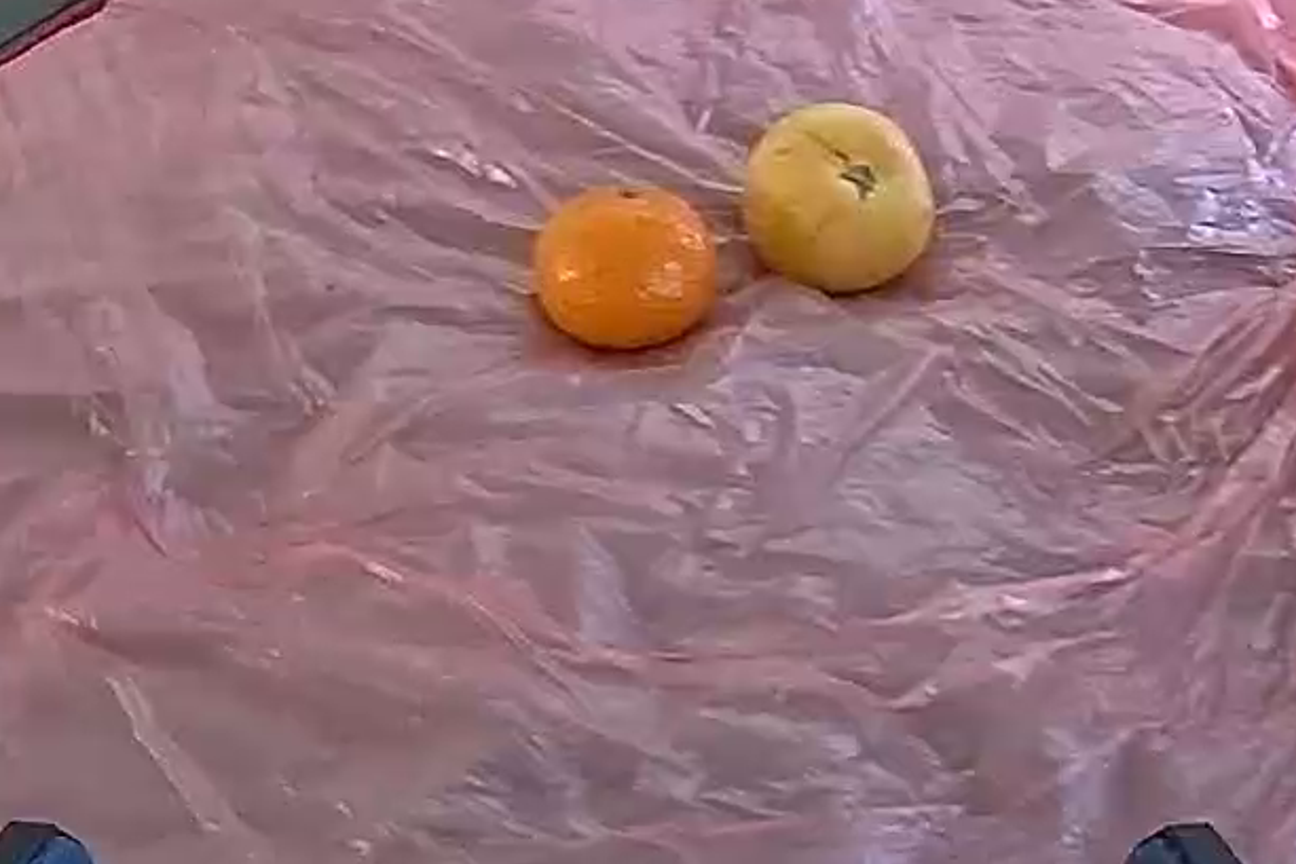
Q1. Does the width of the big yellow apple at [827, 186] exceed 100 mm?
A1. No

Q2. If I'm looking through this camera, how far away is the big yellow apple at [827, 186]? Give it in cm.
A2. 32.0 cm

